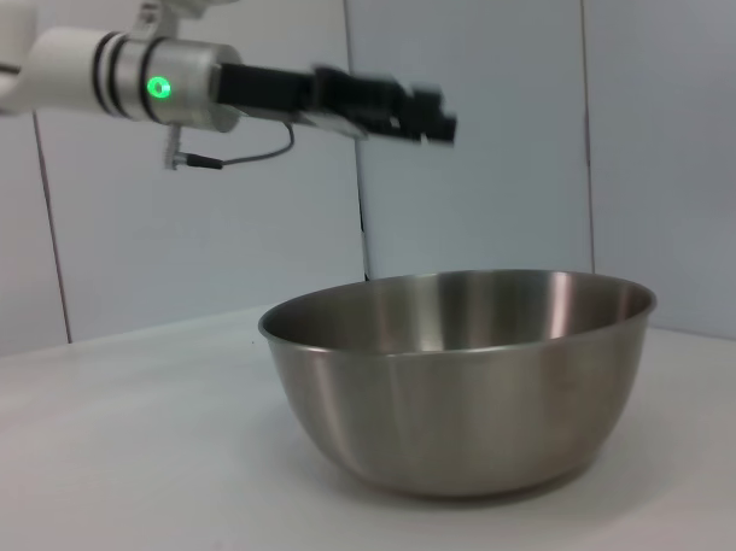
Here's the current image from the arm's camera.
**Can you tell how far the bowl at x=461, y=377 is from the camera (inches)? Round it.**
Approximately 13in

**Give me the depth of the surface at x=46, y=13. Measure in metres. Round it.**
Approximately 0.77m

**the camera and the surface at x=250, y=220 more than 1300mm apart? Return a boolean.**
False

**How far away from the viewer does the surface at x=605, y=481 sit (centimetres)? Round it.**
Approximately 38cm

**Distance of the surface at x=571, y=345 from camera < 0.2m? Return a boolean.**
False

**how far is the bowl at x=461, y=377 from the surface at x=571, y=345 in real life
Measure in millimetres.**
Approximately 52mm

